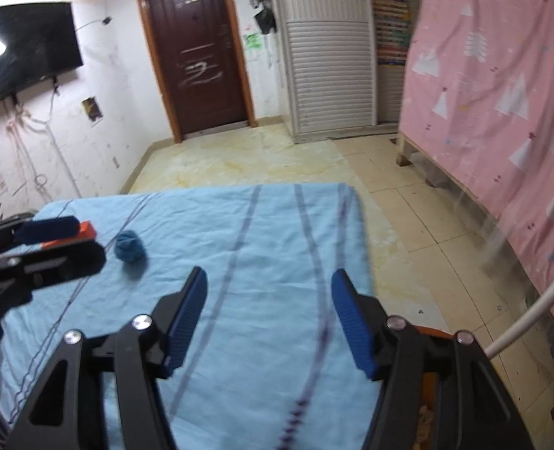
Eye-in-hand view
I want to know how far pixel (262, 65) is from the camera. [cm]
I'd estimate 205.0 cm.
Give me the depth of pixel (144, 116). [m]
2.187 m, roughly.
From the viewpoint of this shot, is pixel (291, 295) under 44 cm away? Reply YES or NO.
YES.
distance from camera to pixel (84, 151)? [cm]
About 126.6 cm.
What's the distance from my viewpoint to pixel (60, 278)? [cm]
Its depth is about 7.7 cm.
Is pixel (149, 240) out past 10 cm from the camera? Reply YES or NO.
YES.
